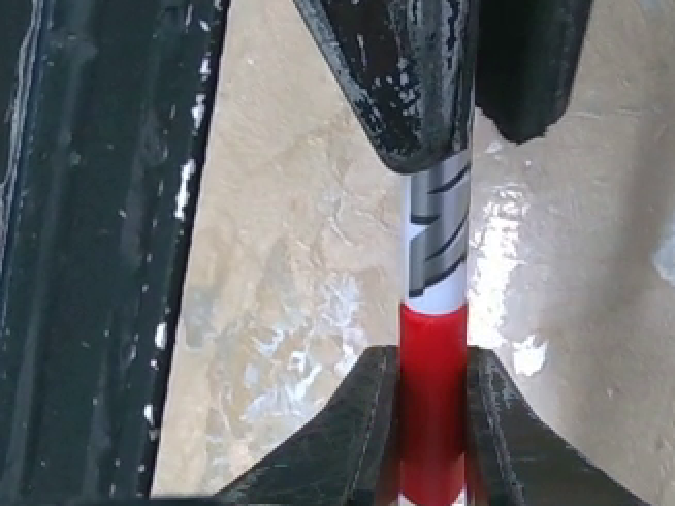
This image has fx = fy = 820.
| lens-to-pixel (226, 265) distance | 246 millimeters |
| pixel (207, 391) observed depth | 247 millimeters |
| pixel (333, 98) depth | 233 millimeters |
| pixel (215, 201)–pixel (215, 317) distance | 34 millimeters |
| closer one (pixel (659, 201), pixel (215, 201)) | Pixel (659, 201) |
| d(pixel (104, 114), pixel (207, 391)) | 91 millimeters |
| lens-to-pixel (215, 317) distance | 247 millimeters |
